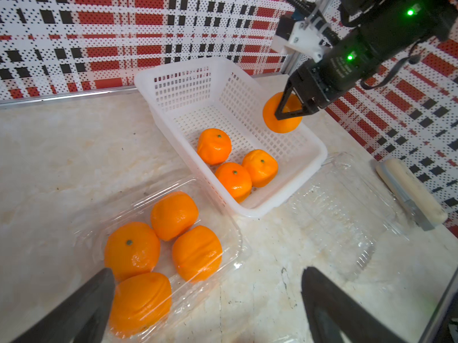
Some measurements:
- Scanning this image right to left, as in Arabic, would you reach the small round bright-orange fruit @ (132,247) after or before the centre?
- After
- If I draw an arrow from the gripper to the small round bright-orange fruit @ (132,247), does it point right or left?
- Left
